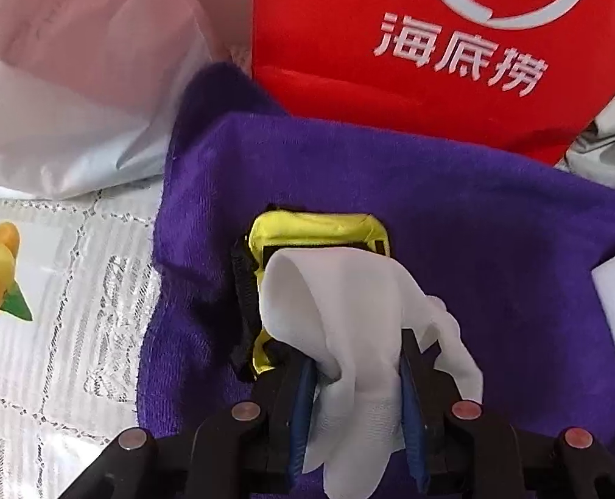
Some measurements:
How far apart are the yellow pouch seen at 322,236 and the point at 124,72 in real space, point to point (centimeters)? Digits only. 12.3
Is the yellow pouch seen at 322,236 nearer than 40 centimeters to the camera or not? yes
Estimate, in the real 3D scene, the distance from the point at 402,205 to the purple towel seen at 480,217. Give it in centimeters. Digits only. 5.6
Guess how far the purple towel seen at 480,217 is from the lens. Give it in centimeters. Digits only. 22.2
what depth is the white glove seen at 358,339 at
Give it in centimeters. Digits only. 11.0
